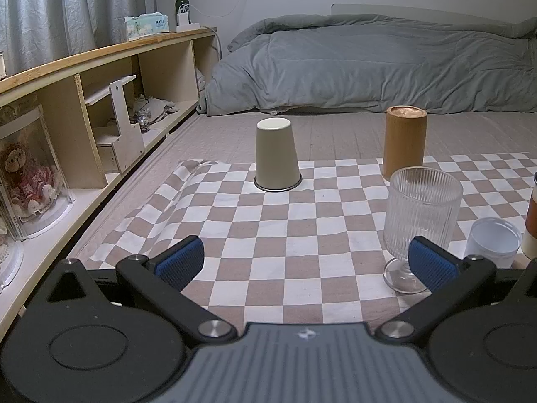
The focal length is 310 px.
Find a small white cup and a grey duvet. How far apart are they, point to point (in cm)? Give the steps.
Small white cup: pixel (277, 171), depth ≈ 50.4 cm
Grey duvet: pixel (363, 62), depth ≈ 111.4 cm
Gap across the image ≈ 47.6 cm
Depth gap = 111.4 - 50.4 = 61.0 cm
Distance = √(gap across the image² + depth gap²) = √(47.6² + 61.0²) = 77.4 cm
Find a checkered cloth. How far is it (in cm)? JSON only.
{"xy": [303, 255], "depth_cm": 36.9}
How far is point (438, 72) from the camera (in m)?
1.12
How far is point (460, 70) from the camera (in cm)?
113.6
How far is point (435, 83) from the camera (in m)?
1.11
